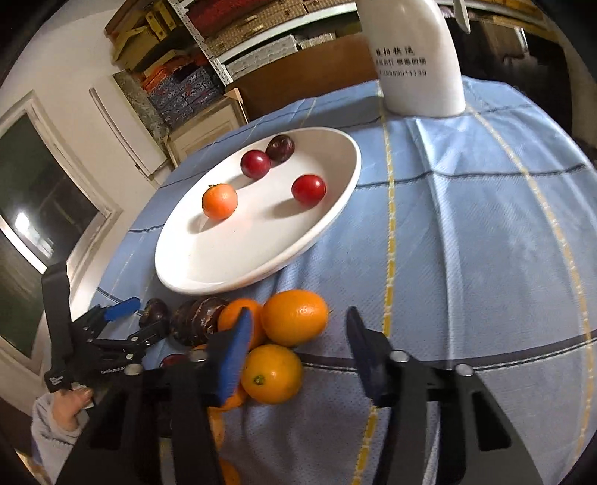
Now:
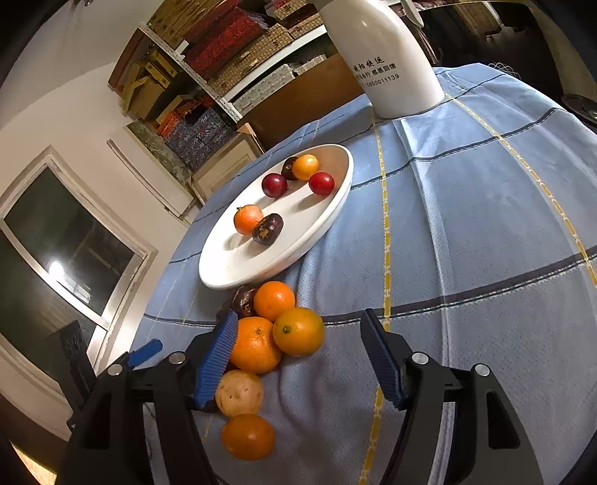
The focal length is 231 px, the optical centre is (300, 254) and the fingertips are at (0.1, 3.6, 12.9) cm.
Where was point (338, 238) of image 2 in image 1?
[328, 252]
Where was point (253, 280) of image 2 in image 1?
[217, 292]
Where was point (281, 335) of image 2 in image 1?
[251, 384]
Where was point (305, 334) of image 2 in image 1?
[280, 387]
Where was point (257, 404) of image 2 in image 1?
[219, 443]
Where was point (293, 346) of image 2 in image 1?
[264, 395]
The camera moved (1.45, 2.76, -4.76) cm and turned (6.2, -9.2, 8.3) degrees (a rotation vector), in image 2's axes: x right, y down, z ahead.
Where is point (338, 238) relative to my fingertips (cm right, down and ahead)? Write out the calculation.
Same point in image 1: (328, 252)
Lens distortion: small
Corrected for the turn = (328, 252) rotated by (-6.2, 9.2, -8.3) degrees = (368, 270)
Shift in y = 270 − 238 = 32 px
Pixels from centre = 270 − 254 = 16 px
Depth = (focal length × move down − pixels from centre × move ahead) / shift = (231 × 2.76 − 16 × (-4.76)) / 32 = (637.56 − (-76.16)) / 32 = 713.72 / 32 = 22.3 cm
Right of the camera = (x − centre x) × depth / focal length = (338 − 300) × 22.3 / 231 = 3.7 cm
Down from the camera = (y − centre y) × depth / focal length = (238 − 254) × 22.3 / 231 = -1.5 cm
From the fingertips = (right, down, depth) − fingertips = (3.7, -1.5, 22.3) − (0.1, 3.6, 12.9) = (3.6, -5.1, 9.4) cm
Between the fingers? no
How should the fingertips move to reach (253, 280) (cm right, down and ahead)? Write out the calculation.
Same point in image 1: (217, 292)
Lens distortion: small
Corrected for the turn = (217, 292) rotated by (-6.2, 9.2, -8.3) degrees = (263, 325)
Shift in y = 325 − 280 = 45 px
Pixels from centre = 325 − 254 = 71 px
Depth = (focal length × move down − pixels from centre × move ahead) / shift = (231 × 2.76 − 71 × (-4.76)) / 45 = (637.56 − (-337.96)) / 45 = 975.52 / 45 = 21.7 cm
Right of the camera = (x − centre x) × depth / focal length = (253 − 300) × 21.7 / 231 = -4.4 cm
Down from the camera = (y − centre y) × depth / focal length = (280 − 254) × 21.7 / 231 = 2.4 cm
From the fingertips = (right, down, depth) − fingertips = (-4.4, 2.4, 21.7) − (0.1, 3.6, 12.9) = (-4.5, -1.2, 8.8) cm
Between the fingers? no
